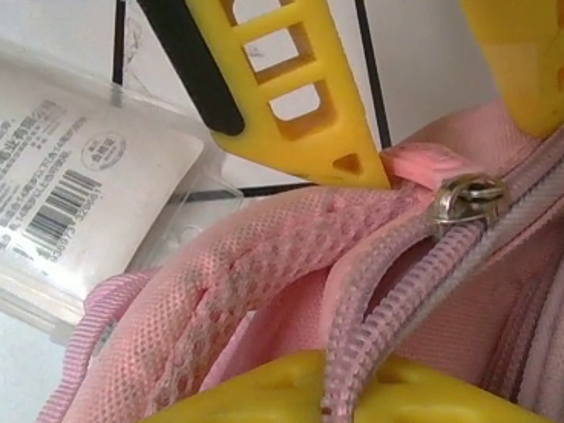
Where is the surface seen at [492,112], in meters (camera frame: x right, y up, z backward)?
(0.044, 0.021, -0.123)

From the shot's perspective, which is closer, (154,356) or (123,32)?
(154,356)

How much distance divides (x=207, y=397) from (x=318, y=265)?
3.5 cm

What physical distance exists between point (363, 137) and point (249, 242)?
0.092 ft

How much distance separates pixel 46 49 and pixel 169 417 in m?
0.21

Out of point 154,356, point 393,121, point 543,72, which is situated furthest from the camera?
point 393,121

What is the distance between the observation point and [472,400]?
0.239ft

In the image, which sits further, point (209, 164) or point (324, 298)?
point (209, 164)

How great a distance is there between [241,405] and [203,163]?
15.2 centimetres

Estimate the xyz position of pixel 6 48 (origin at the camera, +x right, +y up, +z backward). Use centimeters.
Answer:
(-10.8, 6.5, -24.0)

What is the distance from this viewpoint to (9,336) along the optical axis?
200 millimetres

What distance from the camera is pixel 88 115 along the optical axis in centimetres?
22.1

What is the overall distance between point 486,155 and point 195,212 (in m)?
0.12

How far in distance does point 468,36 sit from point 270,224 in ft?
0.59

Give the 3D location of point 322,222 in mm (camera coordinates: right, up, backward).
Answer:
(7, -2, -105)

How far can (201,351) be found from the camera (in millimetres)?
91

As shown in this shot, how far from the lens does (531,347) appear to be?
0.11 metres

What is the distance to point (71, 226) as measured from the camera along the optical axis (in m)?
0.20

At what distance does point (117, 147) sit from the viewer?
0.21 m

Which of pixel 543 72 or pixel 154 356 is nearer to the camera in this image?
pixel 154 356

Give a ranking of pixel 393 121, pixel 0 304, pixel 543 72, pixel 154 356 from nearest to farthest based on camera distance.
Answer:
pixel 154 356 < pixel 543 72 < pixel 0 304 < pixel 393 121

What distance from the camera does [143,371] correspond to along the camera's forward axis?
0.09m

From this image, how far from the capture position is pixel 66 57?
24.0cm
